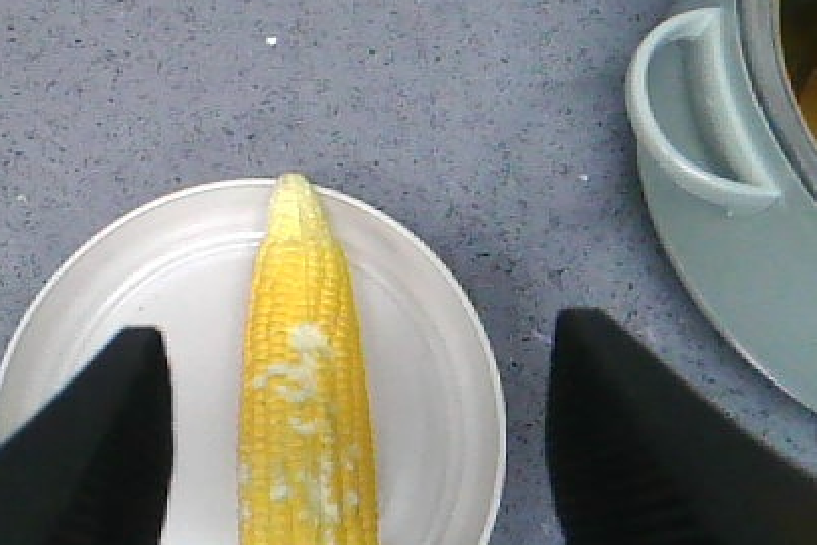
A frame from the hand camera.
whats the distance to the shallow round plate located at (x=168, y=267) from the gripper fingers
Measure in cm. Something like 30.8 cm.
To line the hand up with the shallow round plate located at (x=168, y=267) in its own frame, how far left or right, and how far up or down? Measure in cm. It's 7.5 cm to the left and 13.3 cm down in the gripper's frame.
